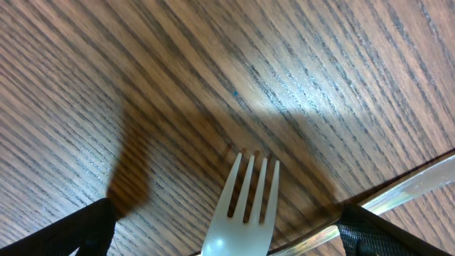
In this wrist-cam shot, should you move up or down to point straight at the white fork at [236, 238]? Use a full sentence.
For the jaws to point directly at the white fork at [236, 238], the camera frame direction is down.

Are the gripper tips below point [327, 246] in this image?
No.

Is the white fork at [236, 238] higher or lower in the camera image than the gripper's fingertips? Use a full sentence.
The white fork at [236, 238] is lower in the camera image.

